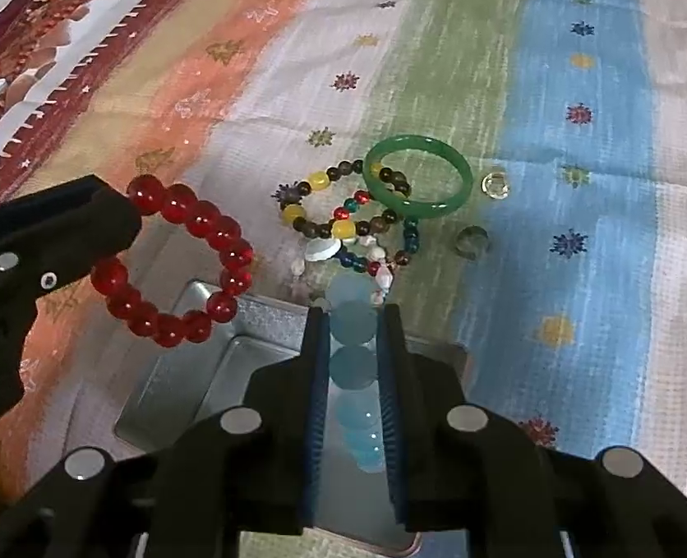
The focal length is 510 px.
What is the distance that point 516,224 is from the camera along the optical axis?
0.307m

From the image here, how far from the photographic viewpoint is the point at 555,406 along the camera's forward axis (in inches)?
9.74

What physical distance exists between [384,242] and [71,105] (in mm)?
385

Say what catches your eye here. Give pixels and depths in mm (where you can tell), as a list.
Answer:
- metal tray [225,370]: 290 mm
- beaded bracelet [176,258]

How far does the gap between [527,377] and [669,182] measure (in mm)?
176

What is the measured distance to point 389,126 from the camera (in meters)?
0.366

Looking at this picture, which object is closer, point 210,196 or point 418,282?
point 418,282

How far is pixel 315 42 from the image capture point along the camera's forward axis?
43.2 centimetres

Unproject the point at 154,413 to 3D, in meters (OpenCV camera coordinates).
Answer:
(-0.095, 0.071, 0.238)

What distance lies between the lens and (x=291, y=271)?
0.321 metres

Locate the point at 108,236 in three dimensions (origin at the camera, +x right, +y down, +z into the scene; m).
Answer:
(-0.070, -0.011, 0.139)

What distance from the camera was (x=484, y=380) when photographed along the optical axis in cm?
26.6

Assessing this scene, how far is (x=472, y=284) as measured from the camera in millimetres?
295

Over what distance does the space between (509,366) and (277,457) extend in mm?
213

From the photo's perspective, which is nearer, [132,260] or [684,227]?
[684,227]

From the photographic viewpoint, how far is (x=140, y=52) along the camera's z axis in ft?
1.602

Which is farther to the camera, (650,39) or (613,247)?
(650,39)

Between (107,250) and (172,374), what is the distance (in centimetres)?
12.4
